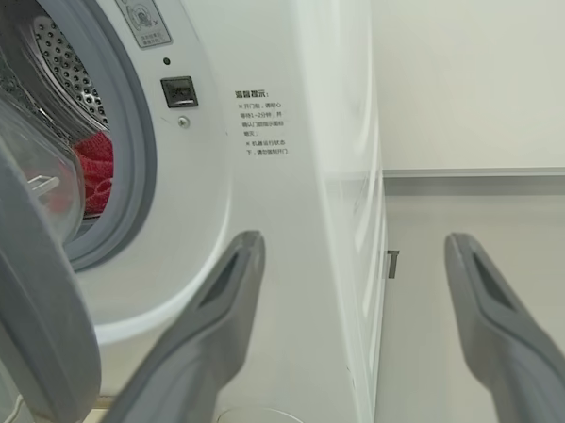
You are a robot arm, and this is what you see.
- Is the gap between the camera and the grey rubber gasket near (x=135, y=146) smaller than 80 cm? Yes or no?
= Yes.
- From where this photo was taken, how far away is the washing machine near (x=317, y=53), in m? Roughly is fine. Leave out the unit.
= 0.29
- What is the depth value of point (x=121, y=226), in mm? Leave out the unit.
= 373
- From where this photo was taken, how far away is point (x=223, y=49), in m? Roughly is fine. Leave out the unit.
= 0.26
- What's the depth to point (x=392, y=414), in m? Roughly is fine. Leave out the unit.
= 0.55
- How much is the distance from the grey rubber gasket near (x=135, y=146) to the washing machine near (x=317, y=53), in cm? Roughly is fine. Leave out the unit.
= 14
